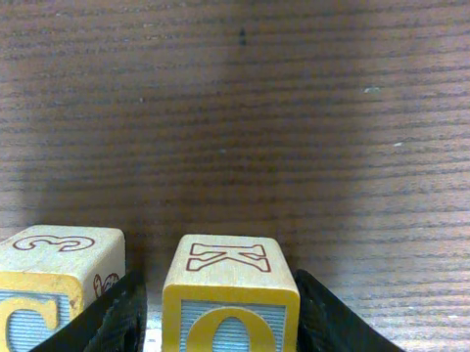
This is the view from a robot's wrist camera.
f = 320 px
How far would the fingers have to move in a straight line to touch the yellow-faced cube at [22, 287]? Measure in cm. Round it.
5
